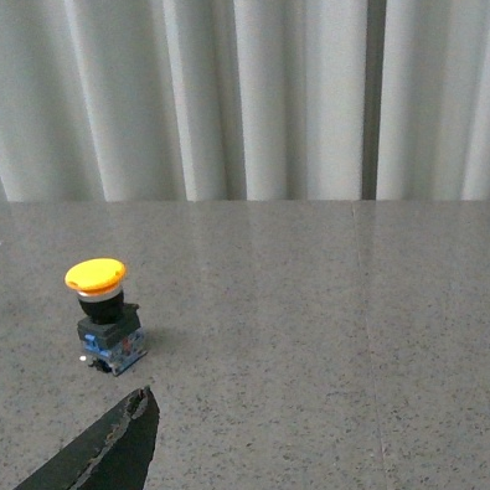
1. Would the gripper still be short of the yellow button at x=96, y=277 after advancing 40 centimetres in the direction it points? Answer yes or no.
No
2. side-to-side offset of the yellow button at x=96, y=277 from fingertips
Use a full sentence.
Taken left-right from the claw, the yellow button at x=96, y=277 is located 14.3 centimetres to the left.
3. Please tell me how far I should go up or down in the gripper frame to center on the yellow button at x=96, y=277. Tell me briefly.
The gripper should go 8.4 centimetres down.
